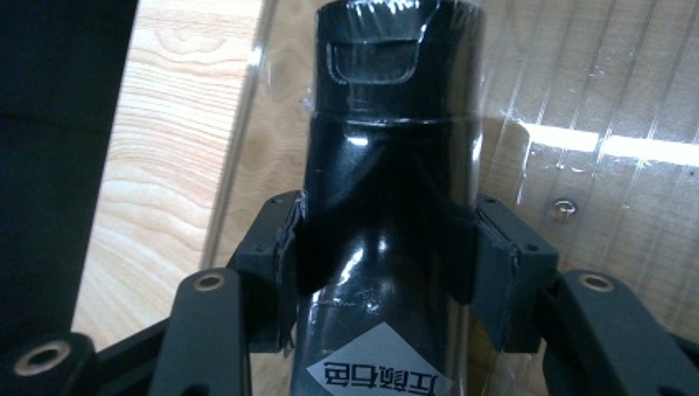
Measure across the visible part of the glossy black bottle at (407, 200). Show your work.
Physical span ≈ 3.9 cm
Edges: (304, 194), (474, 205)
Span in the image = √((474 − 304)² + (205 − 194)²) = 170 px
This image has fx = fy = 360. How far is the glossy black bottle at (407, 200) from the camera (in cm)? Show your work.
Distance from the camera = focal length × physical span / span in the image = 360 × 3.9 / 170 = 8.3 cm
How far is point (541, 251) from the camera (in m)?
0.069
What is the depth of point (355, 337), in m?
0.077
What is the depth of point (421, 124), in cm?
7.3
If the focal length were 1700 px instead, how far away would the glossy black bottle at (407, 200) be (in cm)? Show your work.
Distance from the camera = focal length × physical span / span in the image = 1700 × 3.9 / 170 = 39.0 cm
